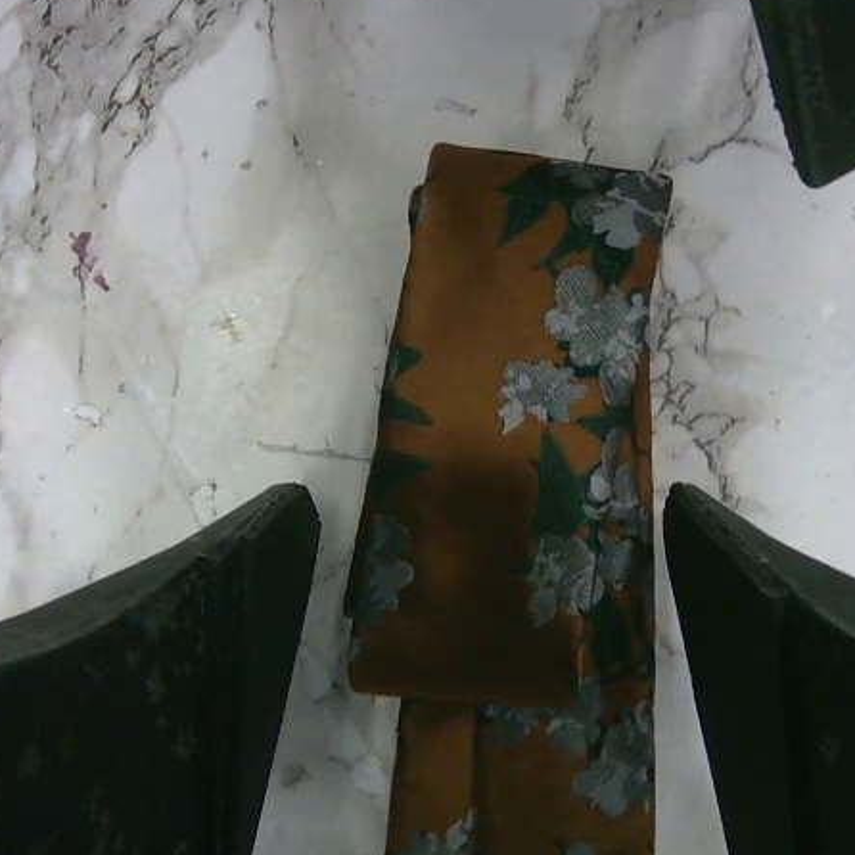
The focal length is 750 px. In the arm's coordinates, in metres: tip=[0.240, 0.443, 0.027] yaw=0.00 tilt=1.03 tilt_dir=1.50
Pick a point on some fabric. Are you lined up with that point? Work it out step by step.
Fabric: pixel (501, 587)
Where the gripper would land if lowered straight down: (484, 504)
Error right in the picture ≈ 0.000 m
Error up in the picture ≈ -0.014 m
Picture right, in the arm's axes = (cos(yaw), sin(yaw)) = (cos(0.00), sin(0.00)) = (1.000, 0.000)
Picture up, in the arm's axes = (-sin(yaw), cos(yaw)) = (0.000, 1.000)
Move = error right × picture right + error up × picture up = 0.000 × (1.000, 0.000) + (-0.014) × (0.000, 1.000) = (0.000, -0.014) m
New position = tip + move = (0.240, 0.443) + (0.000, -0.014) = (0.240, 0.429) m
Length of the move = √(0.000² + (-0.014)²) = 0.014 m
Lined up (within 0.02 m)? 0.014 < 0.02, so yes
